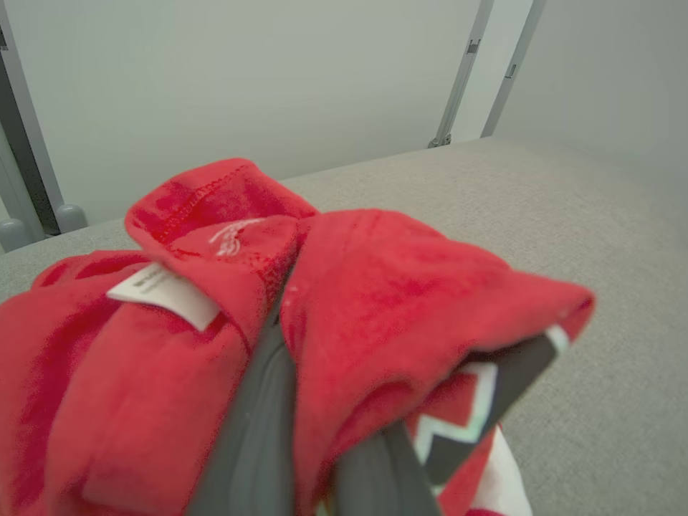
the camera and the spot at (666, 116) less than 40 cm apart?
No.
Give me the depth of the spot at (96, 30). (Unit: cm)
42.0 cm.
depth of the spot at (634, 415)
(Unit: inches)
9.6 in.
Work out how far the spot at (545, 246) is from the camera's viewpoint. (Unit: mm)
390 mm.
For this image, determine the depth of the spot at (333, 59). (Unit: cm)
71.2 cm.
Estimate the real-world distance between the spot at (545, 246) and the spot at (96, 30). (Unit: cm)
61.4 cm.
